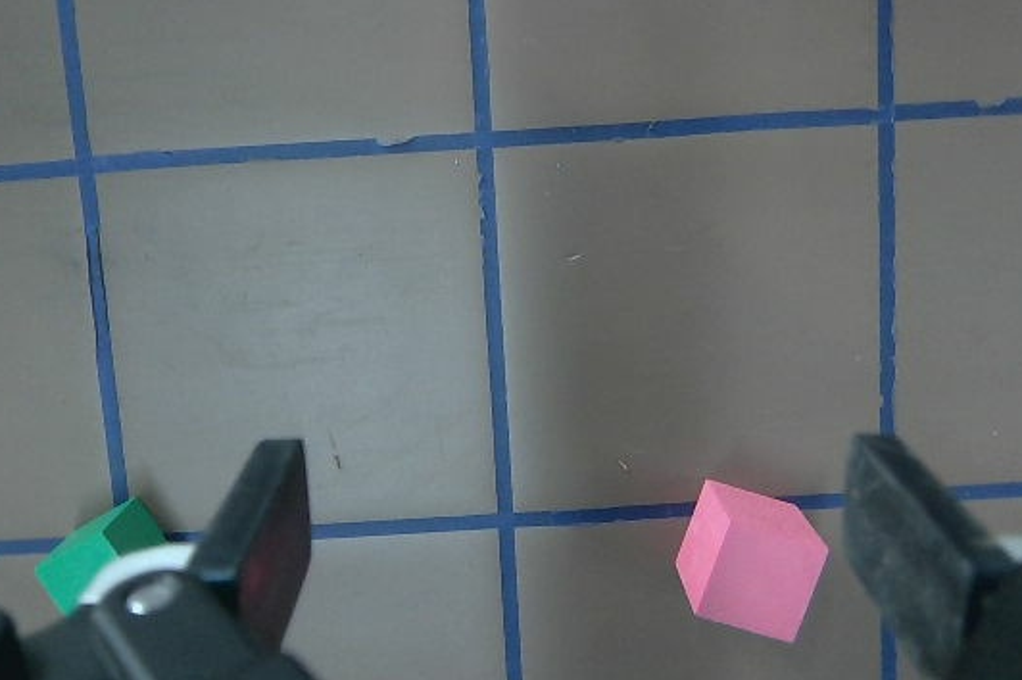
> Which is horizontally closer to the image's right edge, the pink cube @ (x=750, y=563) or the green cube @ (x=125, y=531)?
the pink cube
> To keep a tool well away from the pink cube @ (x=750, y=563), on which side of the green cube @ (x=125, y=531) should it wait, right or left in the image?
left
